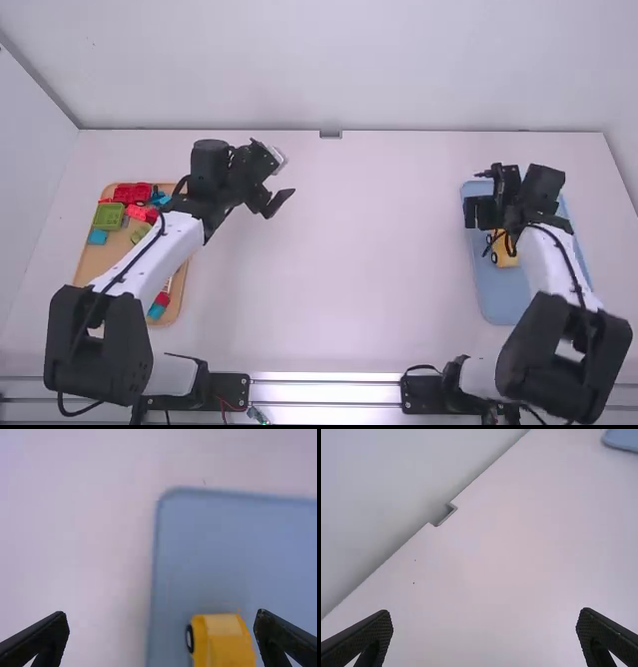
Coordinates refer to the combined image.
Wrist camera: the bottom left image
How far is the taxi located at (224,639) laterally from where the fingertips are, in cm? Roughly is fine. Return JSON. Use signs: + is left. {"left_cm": -6}
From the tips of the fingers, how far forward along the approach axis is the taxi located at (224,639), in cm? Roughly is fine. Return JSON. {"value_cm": 5}
